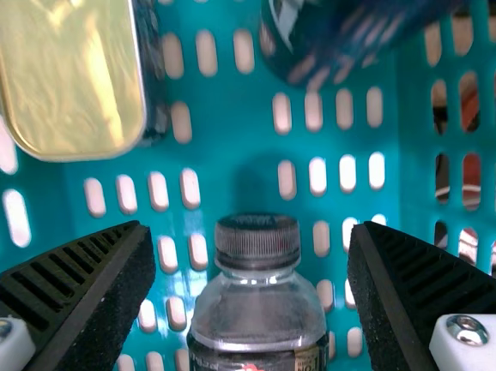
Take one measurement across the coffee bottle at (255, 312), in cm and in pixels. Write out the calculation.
Actual size ≈ 6.0 cm
Endpoints: (194, 312), (323, 312)
Apparent size = 323 - 194 = 129 px
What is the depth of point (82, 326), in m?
0.072
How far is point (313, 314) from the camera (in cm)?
15.1
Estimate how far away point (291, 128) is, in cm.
19.1
